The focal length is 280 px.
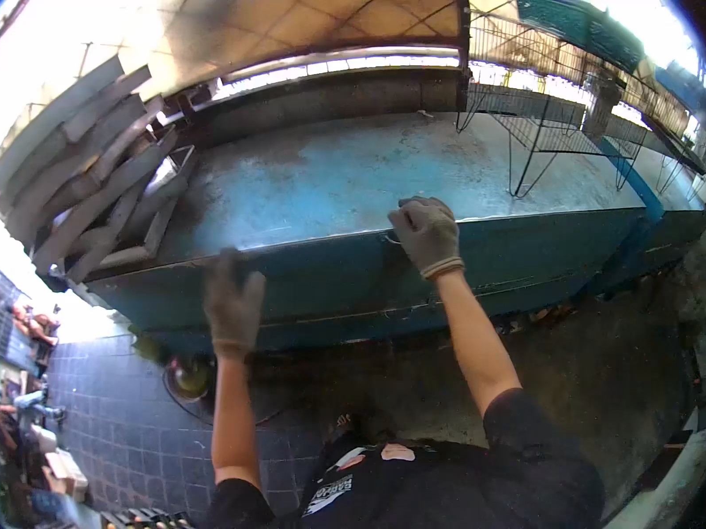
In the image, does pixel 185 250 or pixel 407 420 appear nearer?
pixel 185 250

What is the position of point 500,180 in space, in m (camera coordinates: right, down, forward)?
(0.383, -0.217, 0.612)

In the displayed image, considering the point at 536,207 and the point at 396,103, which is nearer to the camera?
the point at 536,207

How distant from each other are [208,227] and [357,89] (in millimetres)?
692

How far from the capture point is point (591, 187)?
0.599 m

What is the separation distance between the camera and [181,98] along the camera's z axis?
718 mm

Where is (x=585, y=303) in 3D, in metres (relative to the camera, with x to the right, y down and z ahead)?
(1.398, 0.223, 1.196)

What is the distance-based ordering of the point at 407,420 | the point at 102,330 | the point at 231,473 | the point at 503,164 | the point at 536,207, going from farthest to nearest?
1. the point at 102,330
2. the point at 407,420
3. the point at 503,164
4. the point at 536,207
5. the point at 231,473

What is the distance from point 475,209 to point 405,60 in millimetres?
741

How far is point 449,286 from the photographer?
1.477 ft

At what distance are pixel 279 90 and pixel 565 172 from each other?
1.002 metres

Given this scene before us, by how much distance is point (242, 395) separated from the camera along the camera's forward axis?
41.8 centimetres

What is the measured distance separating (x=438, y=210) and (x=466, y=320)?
21.2cm

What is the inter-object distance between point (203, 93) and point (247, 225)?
680 mm

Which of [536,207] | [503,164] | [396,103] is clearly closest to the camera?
[536,207]

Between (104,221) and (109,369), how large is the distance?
7.770 feet

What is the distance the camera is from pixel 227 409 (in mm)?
394

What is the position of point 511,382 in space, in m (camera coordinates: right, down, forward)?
(0.251, 0.182, 0.349)

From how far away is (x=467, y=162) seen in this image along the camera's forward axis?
656mm

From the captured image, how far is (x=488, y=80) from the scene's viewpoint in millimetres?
3789

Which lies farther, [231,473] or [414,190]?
[414,190]

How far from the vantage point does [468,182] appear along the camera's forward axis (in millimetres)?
615

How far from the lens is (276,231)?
56.2 cm
